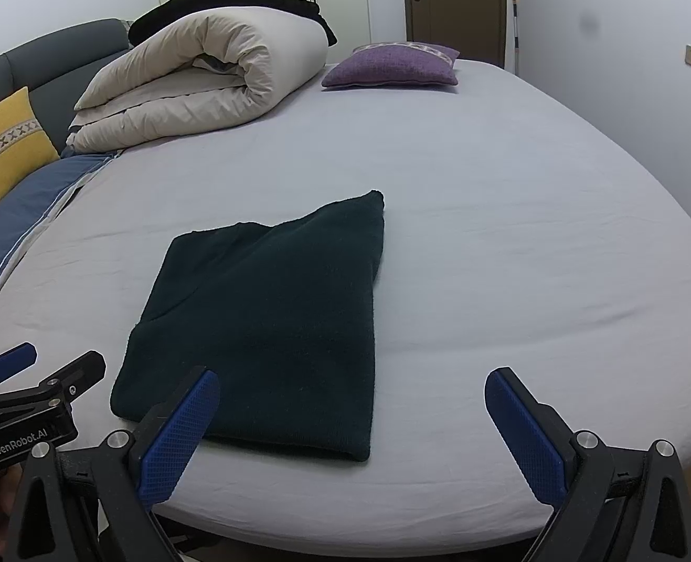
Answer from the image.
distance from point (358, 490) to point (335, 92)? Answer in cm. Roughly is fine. 97 cm
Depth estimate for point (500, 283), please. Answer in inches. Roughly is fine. 12 in
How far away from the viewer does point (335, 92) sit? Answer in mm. 851 mm
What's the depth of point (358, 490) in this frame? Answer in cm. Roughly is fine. 20 cm
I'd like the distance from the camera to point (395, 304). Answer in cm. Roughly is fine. 31 cm
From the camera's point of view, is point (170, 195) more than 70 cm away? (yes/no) No
